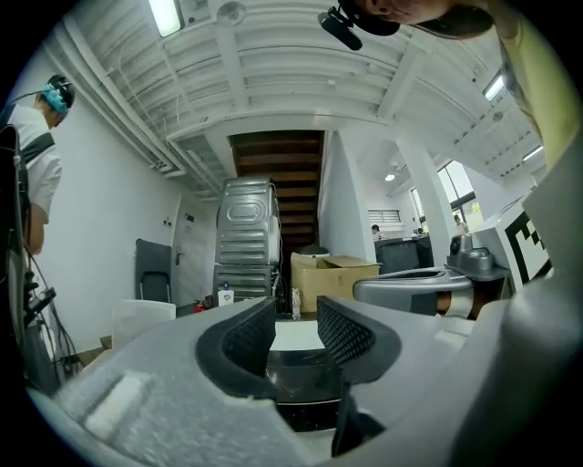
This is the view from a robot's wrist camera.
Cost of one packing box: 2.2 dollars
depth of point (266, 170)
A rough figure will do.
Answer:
It's about 1.9 m away.
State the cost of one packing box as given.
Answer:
One packing box costs 2.2 dollars.
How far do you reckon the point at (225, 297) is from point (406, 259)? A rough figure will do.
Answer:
approx 1.6 m
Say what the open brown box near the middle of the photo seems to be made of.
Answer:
It seems to be made of cardboard.
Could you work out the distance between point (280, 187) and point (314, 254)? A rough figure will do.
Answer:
That's roughly 1.2 m.
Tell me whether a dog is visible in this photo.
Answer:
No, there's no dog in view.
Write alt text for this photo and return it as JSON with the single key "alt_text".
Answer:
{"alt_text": "Fisheye view past black gripper fingers into a white-walled room with a cardboard box, stacked grey cases and people at the edges."}
